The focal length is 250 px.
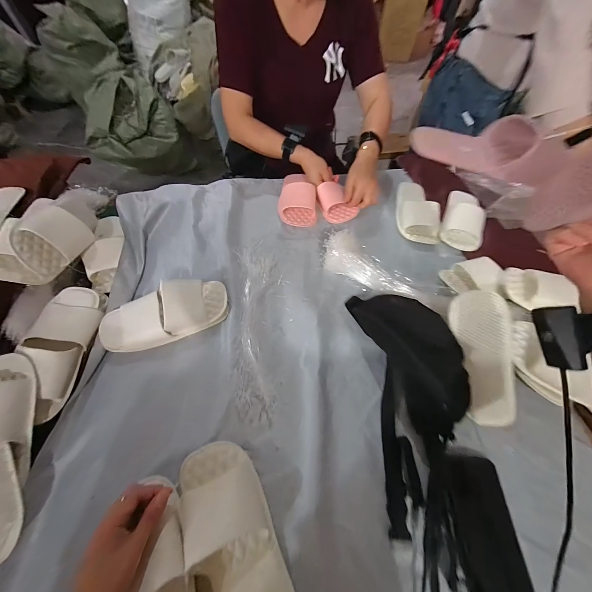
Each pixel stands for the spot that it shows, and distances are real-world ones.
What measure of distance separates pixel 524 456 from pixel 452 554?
0.622 feet

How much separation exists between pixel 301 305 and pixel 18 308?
534mm

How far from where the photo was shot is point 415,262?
0.61 m

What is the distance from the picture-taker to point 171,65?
1381 mm

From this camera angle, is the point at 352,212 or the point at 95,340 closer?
the point at 95,340

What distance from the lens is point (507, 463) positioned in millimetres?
411

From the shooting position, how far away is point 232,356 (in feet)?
1.52

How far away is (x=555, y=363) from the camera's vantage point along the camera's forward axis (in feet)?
0.93

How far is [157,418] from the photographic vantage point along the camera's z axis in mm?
424

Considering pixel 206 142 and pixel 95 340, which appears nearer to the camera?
pixel 95 340

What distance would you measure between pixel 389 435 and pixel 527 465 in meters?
0.21

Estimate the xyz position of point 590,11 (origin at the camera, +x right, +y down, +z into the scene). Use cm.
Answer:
(54.6, -52.7, 46.8)

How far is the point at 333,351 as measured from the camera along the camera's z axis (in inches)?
19.34

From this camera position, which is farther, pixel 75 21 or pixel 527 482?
pixel 75 21

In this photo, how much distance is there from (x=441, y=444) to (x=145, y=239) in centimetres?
72.0

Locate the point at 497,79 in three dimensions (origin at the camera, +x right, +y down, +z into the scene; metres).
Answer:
(0.587, -0.630, 0.734)

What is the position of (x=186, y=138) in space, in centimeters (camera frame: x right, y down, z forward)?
(-68.4, -98.0, 157.3)

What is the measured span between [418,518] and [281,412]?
24.2cm

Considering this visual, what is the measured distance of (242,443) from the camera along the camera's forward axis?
40.3 cm

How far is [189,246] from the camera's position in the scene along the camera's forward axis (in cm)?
61.6

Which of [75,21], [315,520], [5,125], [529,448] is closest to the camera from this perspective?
[315,520]

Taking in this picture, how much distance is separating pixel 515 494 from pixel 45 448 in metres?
0.72

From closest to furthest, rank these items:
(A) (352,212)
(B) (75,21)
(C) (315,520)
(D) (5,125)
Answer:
1. (C) (315,520)
2. (A) (352,212)
3. (B) (75,21)
4. (D) (5,125)
